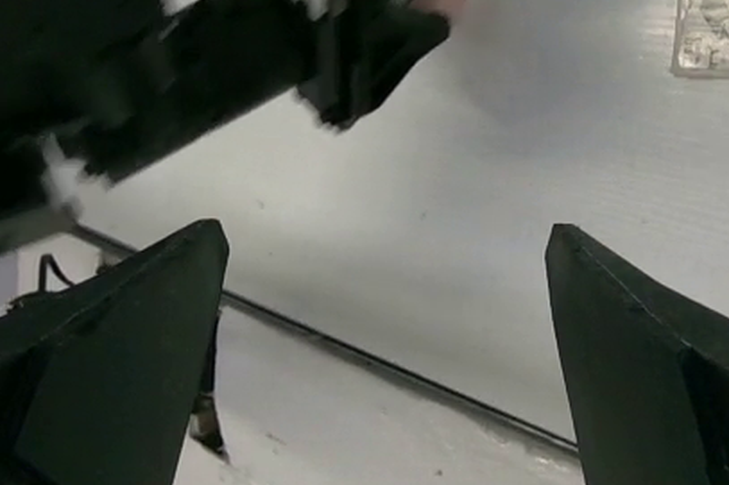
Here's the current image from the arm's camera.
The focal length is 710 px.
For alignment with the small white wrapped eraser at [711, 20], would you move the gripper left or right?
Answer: right
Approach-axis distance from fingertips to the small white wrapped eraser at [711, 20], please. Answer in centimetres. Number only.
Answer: 17.3
